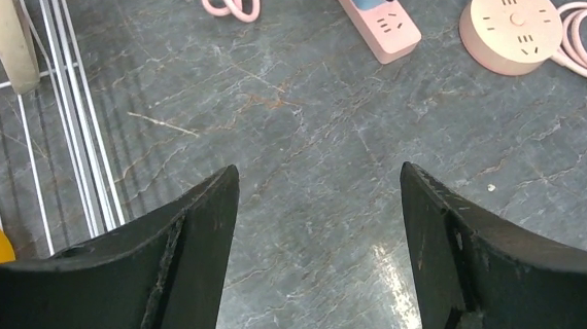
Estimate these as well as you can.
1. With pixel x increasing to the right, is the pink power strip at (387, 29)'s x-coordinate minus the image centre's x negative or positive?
positive
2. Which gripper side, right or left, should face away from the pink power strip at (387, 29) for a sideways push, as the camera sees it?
left
